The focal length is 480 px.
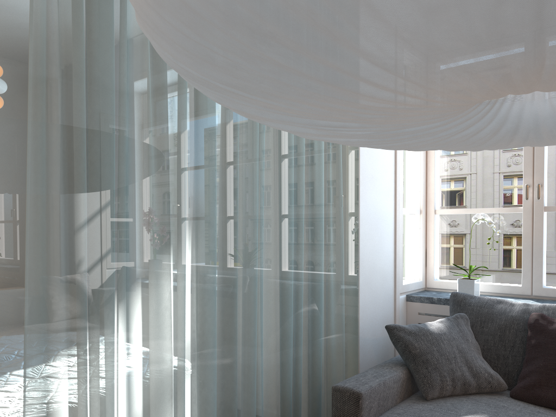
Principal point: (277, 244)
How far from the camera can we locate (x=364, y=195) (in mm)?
2751

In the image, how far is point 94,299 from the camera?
1470 mm

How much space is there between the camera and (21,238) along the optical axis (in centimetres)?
130

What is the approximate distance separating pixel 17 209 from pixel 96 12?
25.7 inches

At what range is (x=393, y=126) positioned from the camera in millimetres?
952

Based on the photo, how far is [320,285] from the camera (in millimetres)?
2420

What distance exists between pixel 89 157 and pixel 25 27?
374mm

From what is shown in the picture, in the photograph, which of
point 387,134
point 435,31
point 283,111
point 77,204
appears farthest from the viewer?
point 77,204

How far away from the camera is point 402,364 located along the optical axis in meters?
2.44

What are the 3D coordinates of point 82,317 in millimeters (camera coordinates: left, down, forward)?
(586, 220, 1441)

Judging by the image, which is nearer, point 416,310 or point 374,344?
point 374,344

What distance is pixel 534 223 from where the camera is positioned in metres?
3.00

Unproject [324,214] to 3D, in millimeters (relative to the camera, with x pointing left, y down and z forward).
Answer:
(-239, -152, 2443)

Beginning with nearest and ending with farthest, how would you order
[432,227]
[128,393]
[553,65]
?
1. [553,65]
2. [128,393]
3. [432,227]

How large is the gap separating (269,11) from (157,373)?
4.46 ft

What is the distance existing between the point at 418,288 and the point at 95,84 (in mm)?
2570

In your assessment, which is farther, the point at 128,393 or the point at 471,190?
the point at 471,190

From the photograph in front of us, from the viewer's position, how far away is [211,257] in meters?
1.84

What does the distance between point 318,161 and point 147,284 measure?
3.76ft

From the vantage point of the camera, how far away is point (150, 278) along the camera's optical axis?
1.63 metres

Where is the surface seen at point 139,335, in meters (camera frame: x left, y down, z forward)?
(0.46, 0.30, 1.60)

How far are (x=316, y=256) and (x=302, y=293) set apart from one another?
0.69 feet

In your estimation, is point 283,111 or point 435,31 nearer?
point 435,31
